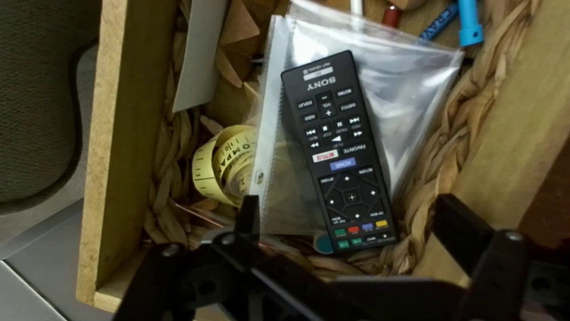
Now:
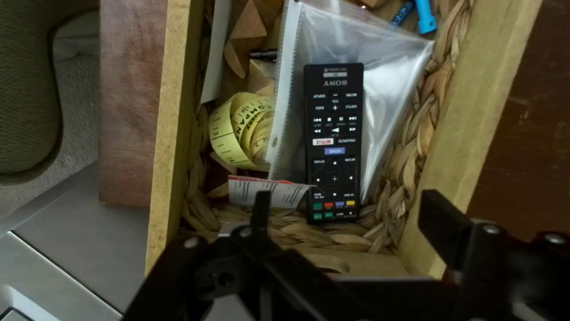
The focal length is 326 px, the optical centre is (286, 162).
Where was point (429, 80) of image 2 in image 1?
[463, 107]
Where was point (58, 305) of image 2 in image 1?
out of view
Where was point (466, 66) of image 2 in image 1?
[509, 101]
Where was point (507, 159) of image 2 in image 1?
out of view
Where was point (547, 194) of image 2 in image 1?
out of view
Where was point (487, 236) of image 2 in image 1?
on the gripper
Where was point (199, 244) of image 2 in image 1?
on the gripper
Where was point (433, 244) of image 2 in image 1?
on the gripper
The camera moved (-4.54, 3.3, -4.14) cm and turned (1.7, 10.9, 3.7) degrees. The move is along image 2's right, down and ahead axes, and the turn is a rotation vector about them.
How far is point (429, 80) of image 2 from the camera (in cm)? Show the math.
In image 1: (463, 107)
Lens distortion: small
Corrected for the turn = (463, 107) rotated by (-1.7, -10.9, -3.7) degrees = (386, 112)
Parallax in x = 386 - 429 = -43 px
Pixels from centre = 386 - 286 = 100 px
Depth = (focal length × move right - pixels from centre × move ahead) / parallax = (326 × (-4.54) - 100 × (-4.14)) / (-43) = (-1480.04 - (-414)) / (-43) = -1066.04 / (-43) = 24.8 cm
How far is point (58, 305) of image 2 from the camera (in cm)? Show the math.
In image 1: out of view, so can't triangulate
Depth by eye ≈ 22.3 cm
